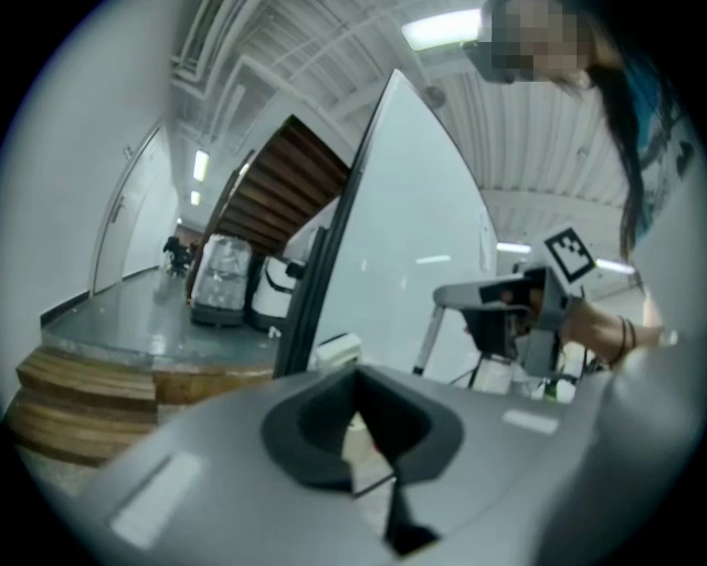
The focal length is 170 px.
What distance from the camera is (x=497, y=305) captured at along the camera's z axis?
130mm

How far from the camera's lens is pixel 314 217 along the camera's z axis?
9.355 ft

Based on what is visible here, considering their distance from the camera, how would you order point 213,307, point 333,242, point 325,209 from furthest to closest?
point 325,209 → point 213,307 → point 333,242

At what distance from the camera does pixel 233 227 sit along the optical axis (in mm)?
2458

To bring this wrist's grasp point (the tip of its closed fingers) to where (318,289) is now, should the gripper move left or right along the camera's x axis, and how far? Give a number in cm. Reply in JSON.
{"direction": "left", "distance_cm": 5.6}

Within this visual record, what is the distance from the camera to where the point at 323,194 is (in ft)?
8.383

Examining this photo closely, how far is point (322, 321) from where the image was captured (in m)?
0.216

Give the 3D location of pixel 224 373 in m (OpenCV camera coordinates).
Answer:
(-1.018, 0.694, 0.983)

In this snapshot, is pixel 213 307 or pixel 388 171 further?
pixel 213 307

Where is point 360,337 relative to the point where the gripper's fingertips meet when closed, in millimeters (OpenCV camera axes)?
(-2, 36, 152)

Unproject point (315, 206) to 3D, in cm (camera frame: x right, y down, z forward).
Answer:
(-73.4, -137.2, 272.9)

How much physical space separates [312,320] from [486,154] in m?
2.471

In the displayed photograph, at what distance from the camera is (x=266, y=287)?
2.091 meters

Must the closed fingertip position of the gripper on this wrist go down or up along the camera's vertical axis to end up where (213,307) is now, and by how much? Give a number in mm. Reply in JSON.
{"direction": "down", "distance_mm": 250}

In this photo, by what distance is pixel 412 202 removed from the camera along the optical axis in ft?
1.061

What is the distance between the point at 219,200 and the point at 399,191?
3421mm

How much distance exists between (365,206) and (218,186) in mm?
4413

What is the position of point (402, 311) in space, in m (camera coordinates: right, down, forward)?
(0.093, 0.056, 0.326)

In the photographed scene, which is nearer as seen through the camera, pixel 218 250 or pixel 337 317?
pixel 337 317

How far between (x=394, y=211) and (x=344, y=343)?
0.804 feet

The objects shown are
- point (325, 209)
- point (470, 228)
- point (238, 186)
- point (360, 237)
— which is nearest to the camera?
point (360, 237)

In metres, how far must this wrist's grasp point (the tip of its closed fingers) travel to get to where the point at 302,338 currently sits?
0.111

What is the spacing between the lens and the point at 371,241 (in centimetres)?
26.2

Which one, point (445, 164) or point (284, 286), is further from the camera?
point (284, 286)

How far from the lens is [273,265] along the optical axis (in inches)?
85.49

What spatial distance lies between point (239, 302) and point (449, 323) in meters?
2.315

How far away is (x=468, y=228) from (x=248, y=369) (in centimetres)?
175.8
